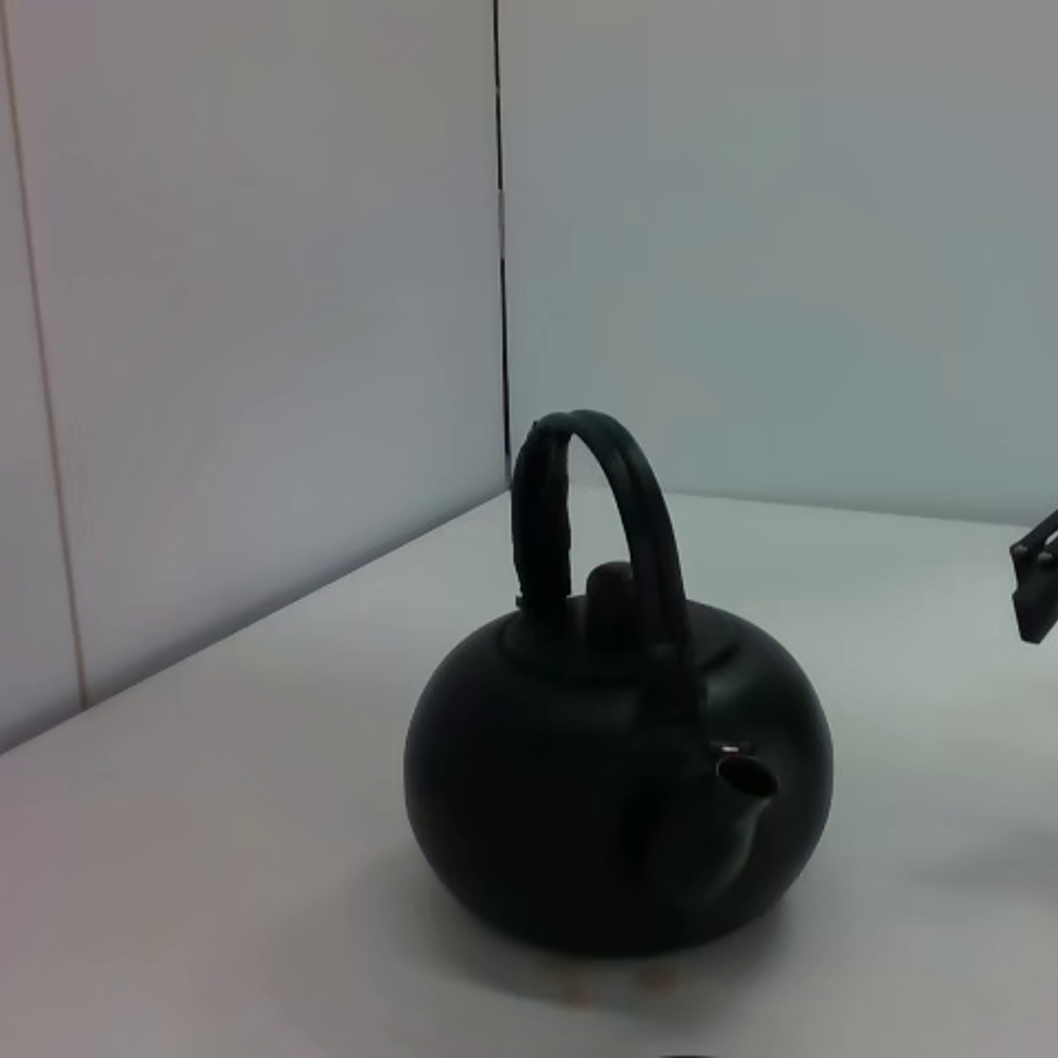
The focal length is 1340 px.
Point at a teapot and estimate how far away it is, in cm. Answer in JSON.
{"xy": [620, 754], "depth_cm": 36.3}
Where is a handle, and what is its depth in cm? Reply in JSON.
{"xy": [541, 463], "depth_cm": 41.0}
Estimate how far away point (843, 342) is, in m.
0.870
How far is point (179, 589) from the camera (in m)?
0.648
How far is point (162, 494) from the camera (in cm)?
62.8
